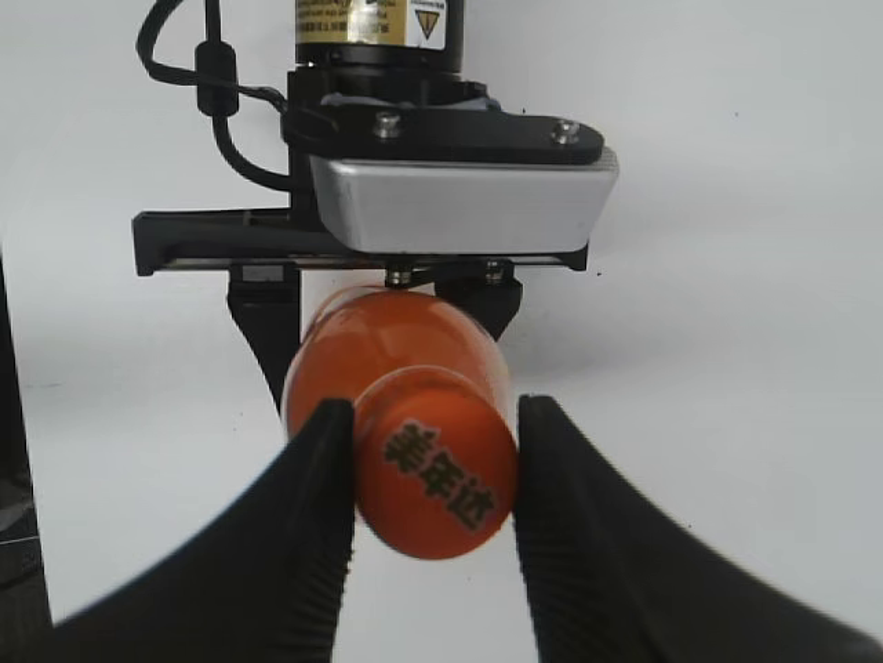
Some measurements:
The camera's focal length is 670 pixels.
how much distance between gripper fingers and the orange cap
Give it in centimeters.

1.1 cm

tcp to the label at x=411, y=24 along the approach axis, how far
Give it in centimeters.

12.0 cm

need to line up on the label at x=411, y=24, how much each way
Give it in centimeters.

Left by 0.5 cm; up by 6.6 cm

